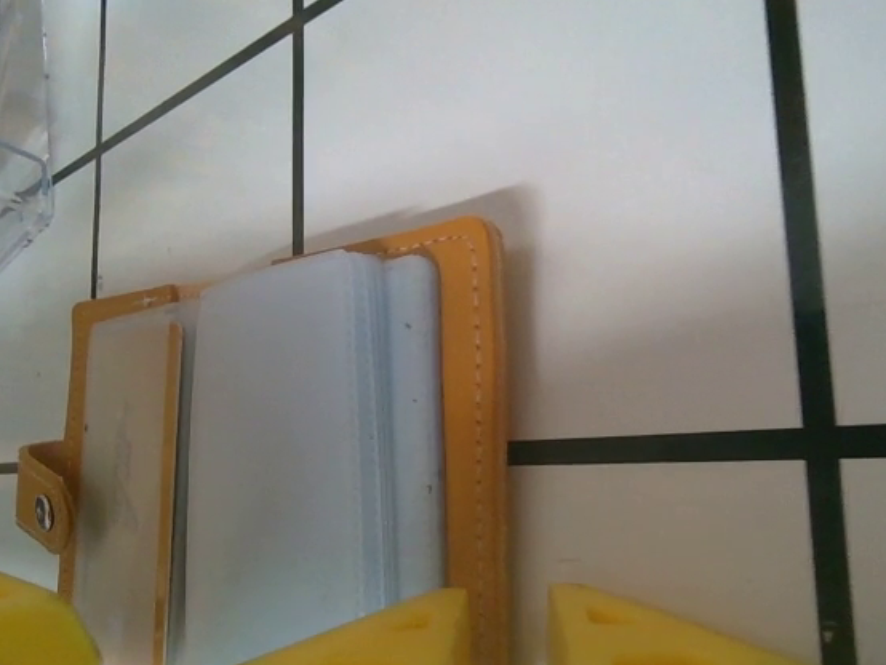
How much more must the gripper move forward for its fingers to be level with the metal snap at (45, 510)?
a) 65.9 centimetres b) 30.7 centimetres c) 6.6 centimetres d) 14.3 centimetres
c

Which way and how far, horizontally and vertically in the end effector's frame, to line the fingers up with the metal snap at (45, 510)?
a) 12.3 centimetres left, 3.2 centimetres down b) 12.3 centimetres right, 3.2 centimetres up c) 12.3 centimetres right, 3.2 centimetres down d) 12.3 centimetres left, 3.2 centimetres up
a

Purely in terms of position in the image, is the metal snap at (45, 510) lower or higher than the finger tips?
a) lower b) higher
b

